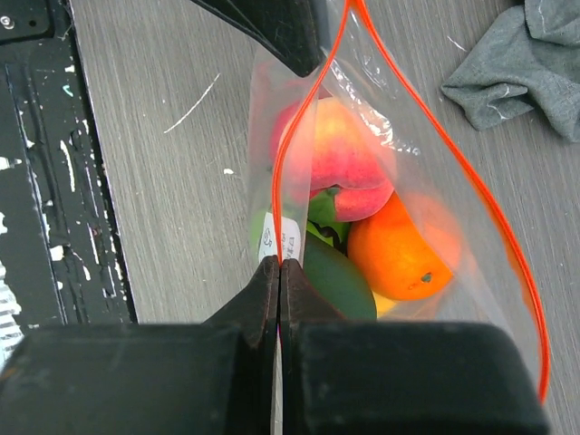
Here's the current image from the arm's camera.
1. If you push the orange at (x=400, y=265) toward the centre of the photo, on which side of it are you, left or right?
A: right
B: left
A: right
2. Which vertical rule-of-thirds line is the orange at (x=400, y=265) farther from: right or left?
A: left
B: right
A: left
